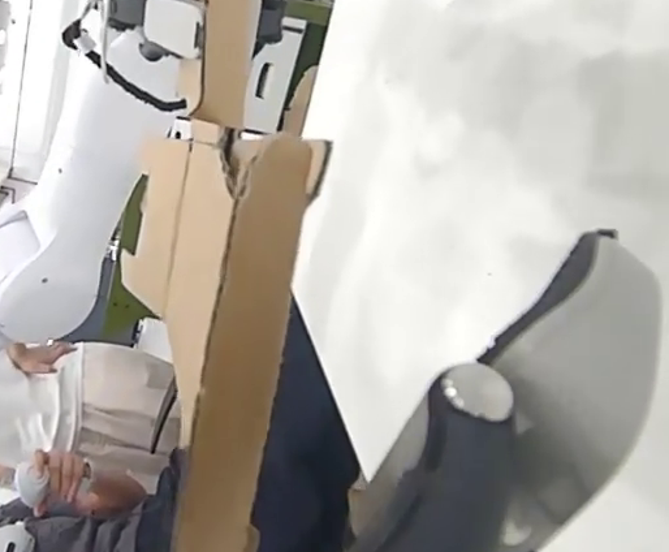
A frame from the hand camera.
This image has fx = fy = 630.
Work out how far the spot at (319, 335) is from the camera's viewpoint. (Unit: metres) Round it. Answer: 0.59 metres.
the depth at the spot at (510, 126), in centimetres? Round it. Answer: 35 centimetres.
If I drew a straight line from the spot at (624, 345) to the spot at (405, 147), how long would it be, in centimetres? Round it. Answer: 39 centimetres.
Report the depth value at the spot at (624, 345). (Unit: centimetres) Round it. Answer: 9 centimetres.
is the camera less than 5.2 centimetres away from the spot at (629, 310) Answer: No.
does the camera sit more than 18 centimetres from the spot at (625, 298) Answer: No.
